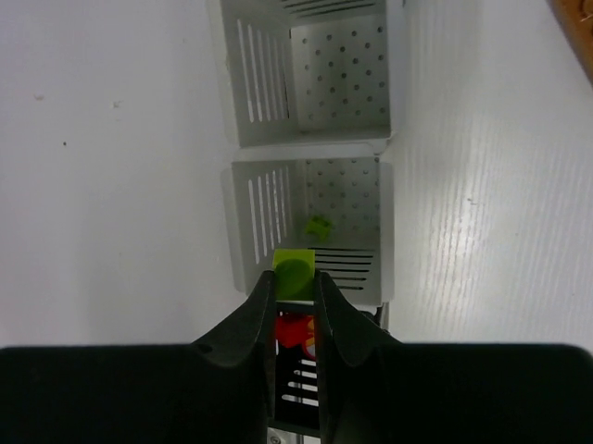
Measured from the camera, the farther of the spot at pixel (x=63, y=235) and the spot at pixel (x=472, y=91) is the spot at pixel (x=63, y=235).
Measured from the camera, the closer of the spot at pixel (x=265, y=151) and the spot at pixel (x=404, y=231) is the spot at pixel (x=265, y=151).
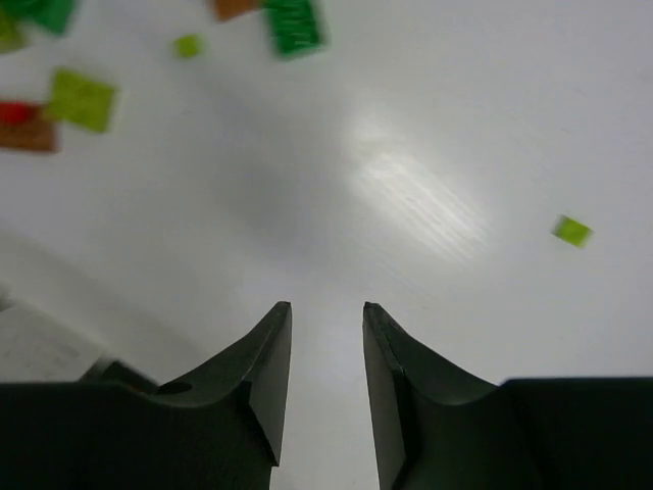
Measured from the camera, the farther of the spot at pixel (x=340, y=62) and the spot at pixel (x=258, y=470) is the spot at pixel (x=340, y=62).
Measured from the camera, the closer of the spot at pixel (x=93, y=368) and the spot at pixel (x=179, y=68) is the spot at pixel (x=179, y=68).
